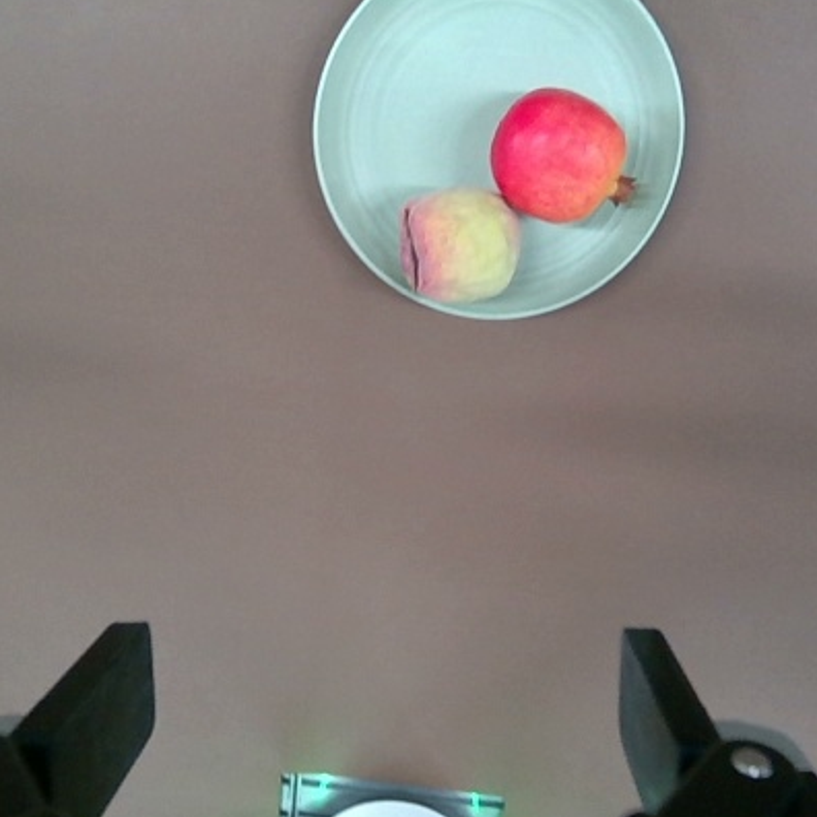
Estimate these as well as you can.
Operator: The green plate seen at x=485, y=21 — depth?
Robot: about 48.7 cm
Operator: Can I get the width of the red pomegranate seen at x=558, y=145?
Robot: about 7.6 cm
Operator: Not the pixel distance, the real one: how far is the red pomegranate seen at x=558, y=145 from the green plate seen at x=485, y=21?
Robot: about 11.0 cm
